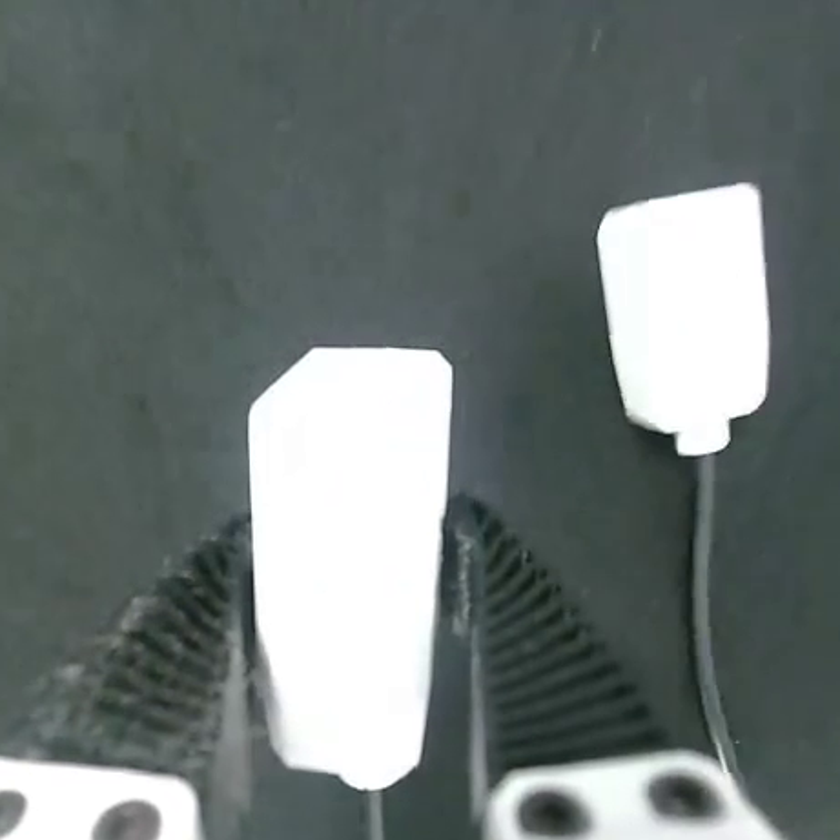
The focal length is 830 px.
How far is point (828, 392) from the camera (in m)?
0.21
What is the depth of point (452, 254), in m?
0.18
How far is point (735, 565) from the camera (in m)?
0.21
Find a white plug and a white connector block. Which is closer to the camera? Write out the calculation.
White plug: at (680, 257), depth ≈ 17.5 cm
White connector block: at (356, 660), depth ≈ 11.4 cm
Depths: 11.4 < 17.5
Closer to the camera: white connector block
